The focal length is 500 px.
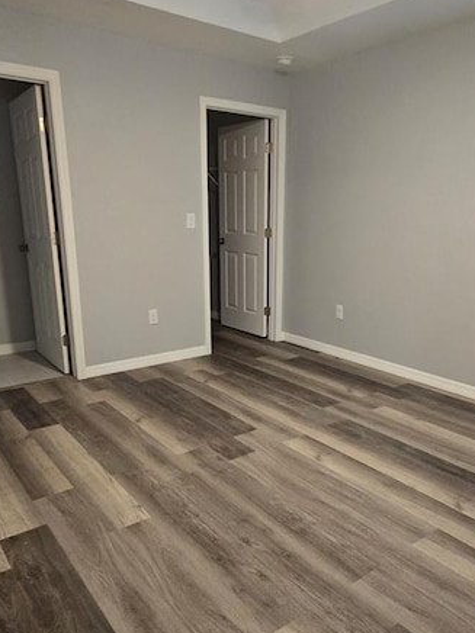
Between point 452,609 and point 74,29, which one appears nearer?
point 452,609

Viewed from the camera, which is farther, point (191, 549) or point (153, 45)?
point (153, 45)

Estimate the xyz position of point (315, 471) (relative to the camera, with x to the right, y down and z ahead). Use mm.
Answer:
(423, 830, 2557)

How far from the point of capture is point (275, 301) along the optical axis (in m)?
5.15

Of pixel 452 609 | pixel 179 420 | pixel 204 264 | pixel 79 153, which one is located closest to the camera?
pixel 452 609

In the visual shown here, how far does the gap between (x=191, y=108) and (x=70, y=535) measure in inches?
133

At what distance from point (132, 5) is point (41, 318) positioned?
258 centimetres

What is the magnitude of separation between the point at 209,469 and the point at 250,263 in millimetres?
3049

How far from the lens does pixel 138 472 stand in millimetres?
2560

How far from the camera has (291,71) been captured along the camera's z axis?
4.71 metres

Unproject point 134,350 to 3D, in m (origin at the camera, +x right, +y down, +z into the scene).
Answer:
(-0.86, 0.32, 4.28)

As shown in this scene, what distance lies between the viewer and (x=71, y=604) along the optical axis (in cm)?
170

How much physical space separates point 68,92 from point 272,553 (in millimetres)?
3318

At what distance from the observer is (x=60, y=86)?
3640 mm

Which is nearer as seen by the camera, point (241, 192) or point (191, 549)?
point (191, 549)

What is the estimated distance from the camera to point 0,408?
11.2 feet

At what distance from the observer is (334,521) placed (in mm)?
2130

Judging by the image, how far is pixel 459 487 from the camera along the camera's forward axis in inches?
93.8

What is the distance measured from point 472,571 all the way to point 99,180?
3.47m

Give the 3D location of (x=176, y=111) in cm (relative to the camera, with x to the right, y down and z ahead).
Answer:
(-47, -161, 416)

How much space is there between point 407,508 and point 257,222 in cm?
347

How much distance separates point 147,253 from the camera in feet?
13.8

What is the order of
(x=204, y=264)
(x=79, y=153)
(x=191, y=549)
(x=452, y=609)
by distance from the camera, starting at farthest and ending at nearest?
(x=204, y=264)
(x=79, y=153)
(x=191, y=549)
(x=452, y=609)
